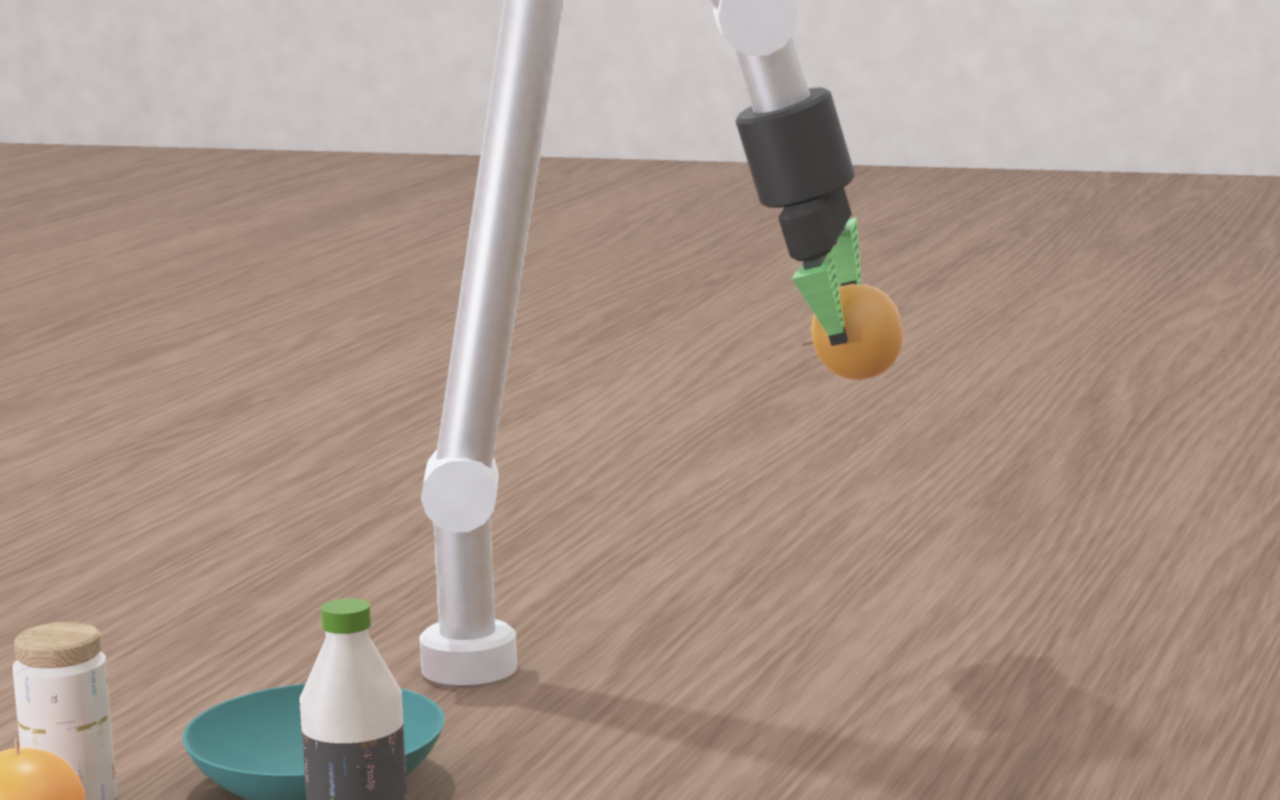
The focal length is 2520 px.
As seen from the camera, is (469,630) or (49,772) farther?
(469,630)

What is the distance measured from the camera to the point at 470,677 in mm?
1946

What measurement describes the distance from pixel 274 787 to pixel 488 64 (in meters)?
3.314

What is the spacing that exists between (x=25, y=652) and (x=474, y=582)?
38.3 cm

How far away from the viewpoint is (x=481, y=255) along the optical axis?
6.194 feet

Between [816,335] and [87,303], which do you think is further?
[87,303]

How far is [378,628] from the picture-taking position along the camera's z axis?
2100 mm

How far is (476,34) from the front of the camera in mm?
4857

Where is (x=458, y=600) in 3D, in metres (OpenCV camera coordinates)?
(-0.141, 0.155, 1.948)

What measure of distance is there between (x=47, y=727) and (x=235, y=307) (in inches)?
71.72

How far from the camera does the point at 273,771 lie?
1783mm

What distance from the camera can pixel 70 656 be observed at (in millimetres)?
1692

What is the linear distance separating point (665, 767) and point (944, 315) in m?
1.590

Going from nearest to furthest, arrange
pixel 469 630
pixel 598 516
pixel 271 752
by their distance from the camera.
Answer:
pixel 271 752 → pixel 469 630 → pixel 598 516

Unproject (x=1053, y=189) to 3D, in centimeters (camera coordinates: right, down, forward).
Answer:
(70.3, -35.8, 427.5)

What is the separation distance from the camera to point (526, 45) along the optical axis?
6.071ft

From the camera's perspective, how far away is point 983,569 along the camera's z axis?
86.91 inches

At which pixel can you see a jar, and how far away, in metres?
(67,701), 1.695 metres
